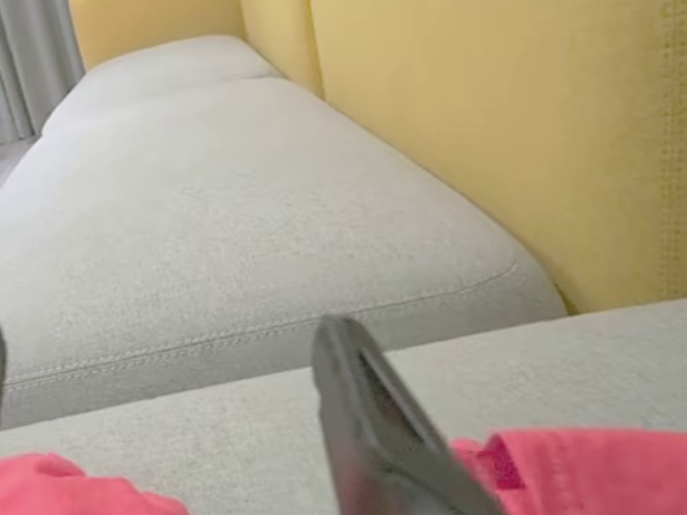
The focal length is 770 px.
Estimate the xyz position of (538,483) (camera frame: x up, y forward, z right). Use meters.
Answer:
(-0.060, 0.217, 0.050)

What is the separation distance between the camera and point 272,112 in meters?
1.131

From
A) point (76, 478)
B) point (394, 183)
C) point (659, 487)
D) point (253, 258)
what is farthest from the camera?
point (394, 183)

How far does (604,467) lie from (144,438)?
0.216 metres

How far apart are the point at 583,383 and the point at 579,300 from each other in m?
0.271

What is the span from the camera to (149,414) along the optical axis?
0.389 m

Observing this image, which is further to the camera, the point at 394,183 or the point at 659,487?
the point at 394,183

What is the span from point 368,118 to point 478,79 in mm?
467

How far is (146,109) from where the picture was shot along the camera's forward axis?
52.05 inches

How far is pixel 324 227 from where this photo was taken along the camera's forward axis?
65.5 centimetres

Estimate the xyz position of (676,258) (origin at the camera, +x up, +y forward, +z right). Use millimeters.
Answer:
(-1, 572, 214)

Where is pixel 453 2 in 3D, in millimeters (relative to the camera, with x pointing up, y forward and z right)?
(244, 787, 100)

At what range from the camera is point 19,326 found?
0.561 metres

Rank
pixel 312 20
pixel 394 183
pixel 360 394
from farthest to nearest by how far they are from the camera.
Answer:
pixel 312 20
pixel 394 183
pixel 360 394

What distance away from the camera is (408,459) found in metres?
0.083

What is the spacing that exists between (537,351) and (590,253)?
21.6cm

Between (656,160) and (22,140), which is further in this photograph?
(22,140)

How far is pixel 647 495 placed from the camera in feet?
0.740

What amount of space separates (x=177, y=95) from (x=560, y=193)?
3.074 feet

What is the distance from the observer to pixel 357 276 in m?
0.590

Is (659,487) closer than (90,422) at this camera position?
Yes

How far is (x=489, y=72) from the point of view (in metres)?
0.729

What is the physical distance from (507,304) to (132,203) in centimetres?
38.0
